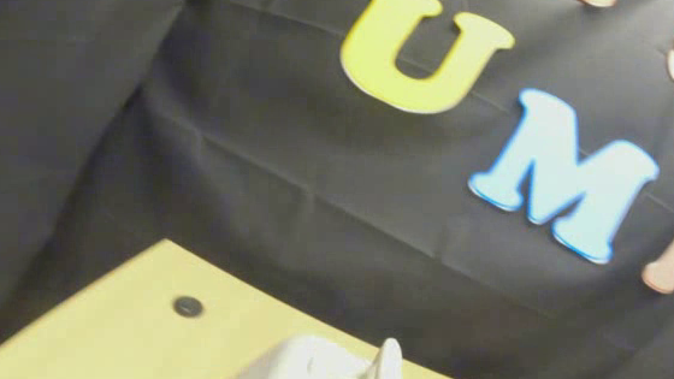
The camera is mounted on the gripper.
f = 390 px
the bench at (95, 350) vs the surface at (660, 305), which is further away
The surface at (660, 305) is more distant.

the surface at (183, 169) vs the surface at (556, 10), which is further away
The surface at (183, 169) is more distant.

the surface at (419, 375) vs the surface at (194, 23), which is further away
The surface at (194, 23) is more distant.

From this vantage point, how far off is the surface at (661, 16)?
Roughly 26.2 inches from the viewpoint.

